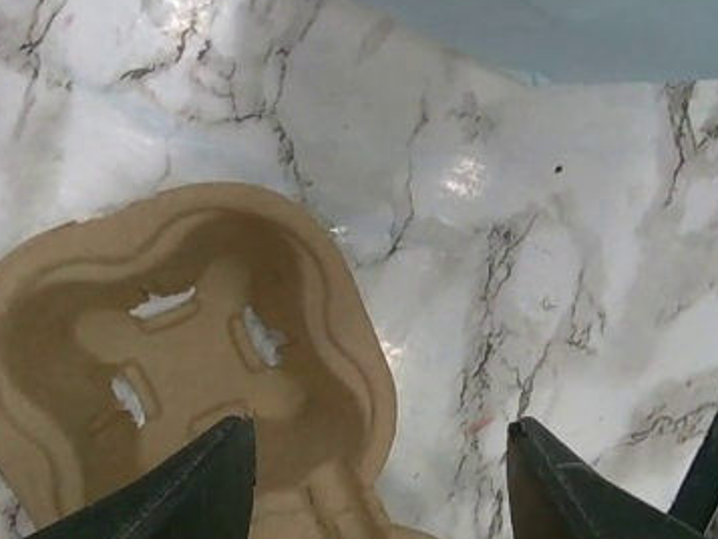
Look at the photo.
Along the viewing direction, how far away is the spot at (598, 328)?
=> 286 mm
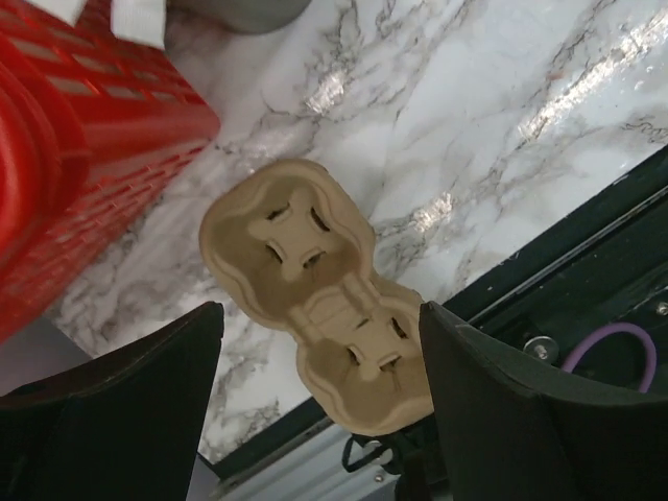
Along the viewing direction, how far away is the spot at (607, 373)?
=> 351 mm
